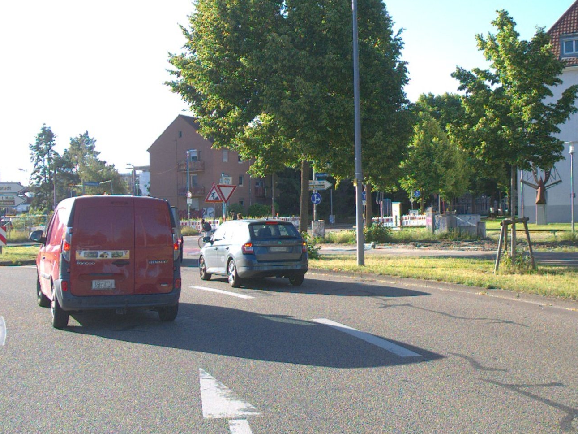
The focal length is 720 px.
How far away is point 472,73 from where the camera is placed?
1754cm

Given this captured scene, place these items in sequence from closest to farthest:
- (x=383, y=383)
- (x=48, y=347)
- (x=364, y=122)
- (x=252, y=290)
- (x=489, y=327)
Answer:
(x=383, y=383) < (x=48, y=347) < (x=489, y=327) < (x=252, y=290) < (x=364, y=122)

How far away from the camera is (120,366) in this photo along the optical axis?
7.37 meters

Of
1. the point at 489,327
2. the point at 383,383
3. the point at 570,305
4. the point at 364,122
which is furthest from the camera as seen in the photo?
the point at 364,122

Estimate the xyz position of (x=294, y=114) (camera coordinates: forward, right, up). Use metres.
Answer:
(21.53, 0.17, 2.90)

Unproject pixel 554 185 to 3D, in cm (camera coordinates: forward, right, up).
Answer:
(5577, 2071, 236)

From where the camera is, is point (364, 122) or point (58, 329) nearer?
point (58, 329)

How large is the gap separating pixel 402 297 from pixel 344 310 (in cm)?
195

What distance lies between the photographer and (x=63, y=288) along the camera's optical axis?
30.4ft

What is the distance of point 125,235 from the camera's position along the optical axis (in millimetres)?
9557

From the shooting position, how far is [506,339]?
28.4 feet

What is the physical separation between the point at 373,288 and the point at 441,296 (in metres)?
2.01

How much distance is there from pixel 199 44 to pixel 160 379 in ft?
56.3

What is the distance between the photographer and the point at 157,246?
31.9ft

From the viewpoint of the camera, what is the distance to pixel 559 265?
17.3 metres

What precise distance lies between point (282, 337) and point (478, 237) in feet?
79.8

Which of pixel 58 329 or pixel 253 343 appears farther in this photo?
pixel 58 329

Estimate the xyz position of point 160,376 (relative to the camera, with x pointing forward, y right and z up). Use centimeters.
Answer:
(691, -121, -144)

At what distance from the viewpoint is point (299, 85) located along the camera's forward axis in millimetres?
21673

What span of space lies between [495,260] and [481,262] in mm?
717

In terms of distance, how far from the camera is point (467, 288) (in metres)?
14.4

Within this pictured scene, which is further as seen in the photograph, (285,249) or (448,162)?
(448,162)

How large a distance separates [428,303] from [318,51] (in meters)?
12.2
